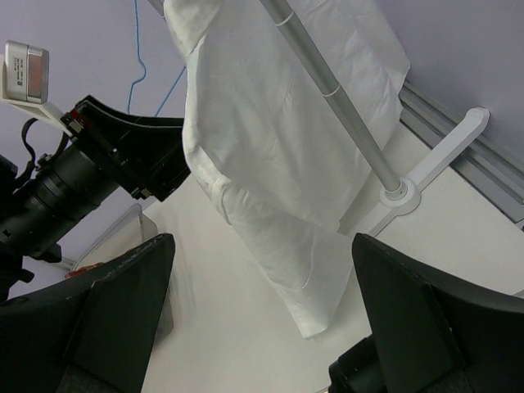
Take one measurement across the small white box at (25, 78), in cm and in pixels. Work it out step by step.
Actual size: about 4.3 cm
Edges: (25, 44), (25, 104)
Size in pixels = 104 - 44 = 60 px
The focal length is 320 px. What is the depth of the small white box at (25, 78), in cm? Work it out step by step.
Distance from the camera = focal length * actual size / size in pixels = 320 * 4.3 / 60 = 22.9 cm
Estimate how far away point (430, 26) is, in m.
0.483
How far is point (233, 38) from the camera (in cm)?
30.3
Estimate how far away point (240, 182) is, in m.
0.319
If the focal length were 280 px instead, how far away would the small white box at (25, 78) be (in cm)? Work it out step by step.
Distance from the camera = focal length * actual size / size in pixels = 280 * 4.3 / 60 = 20.1 cm
